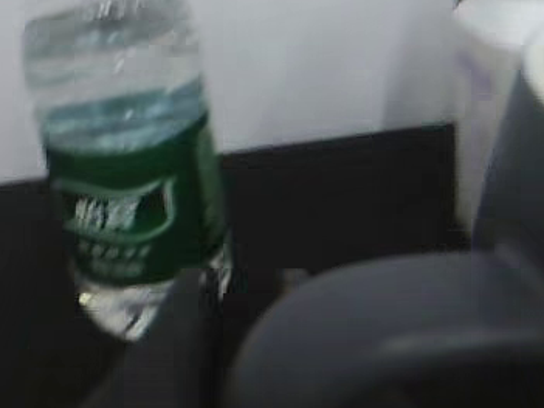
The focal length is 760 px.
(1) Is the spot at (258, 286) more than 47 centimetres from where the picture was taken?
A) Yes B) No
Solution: B)
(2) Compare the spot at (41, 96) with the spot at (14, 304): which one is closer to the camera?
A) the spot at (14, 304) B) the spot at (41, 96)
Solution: B)
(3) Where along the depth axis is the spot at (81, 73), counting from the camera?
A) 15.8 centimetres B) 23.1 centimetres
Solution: B)
